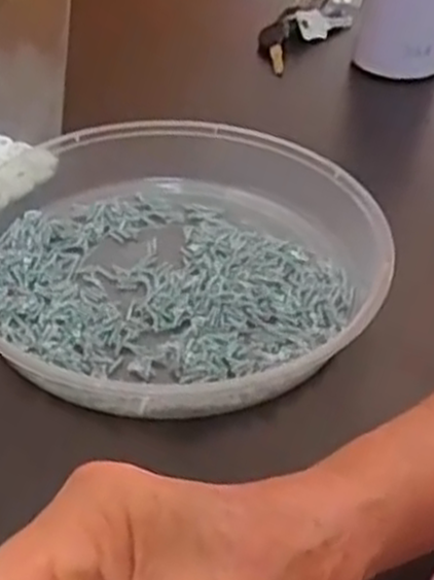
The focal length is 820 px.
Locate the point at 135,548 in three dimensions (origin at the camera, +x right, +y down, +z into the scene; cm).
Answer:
(-2.1, 6.7, 20.9)

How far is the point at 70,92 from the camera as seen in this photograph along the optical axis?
78.0cm

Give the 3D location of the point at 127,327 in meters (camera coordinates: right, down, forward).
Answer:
(-0.048, 0.020, 0.434)

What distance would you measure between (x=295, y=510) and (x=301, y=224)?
304mm

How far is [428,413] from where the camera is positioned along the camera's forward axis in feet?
0.919

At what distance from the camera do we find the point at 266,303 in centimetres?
45.0

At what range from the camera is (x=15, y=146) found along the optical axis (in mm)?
568

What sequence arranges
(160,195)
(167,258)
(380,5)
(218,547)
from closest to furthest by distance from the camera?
(218,547), (167,258), (160,195), (380,5)

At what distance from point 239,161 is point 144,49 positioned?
301mm

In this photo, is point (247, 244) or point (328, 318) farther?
point (247, 244)

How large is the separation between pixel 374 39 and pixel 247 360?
1.180 ft

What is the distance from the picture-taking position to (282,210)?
0.523 metres

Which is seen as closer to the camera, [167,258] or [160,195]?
[167,258]

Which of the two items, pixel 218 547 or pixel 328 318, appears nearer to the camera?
pixel 218 547

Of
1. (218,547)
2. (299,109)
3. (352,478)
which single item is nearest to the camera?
(218,547)

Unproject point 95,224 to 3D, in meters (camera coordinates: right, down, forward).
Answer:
(-0.076, -0.040, 0.506)

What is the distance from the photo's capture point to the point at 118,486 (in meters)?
0.214

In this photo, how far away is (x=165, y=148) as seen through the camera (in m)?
0.546

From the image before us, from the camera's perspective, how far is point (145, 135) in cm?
54.0

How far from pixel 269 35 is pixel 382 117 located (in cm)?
11.8

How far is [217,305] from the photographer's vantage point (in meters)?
0.443

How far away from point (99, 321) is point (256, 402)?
0.099m

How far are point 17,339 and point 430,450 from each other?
0.778 ft
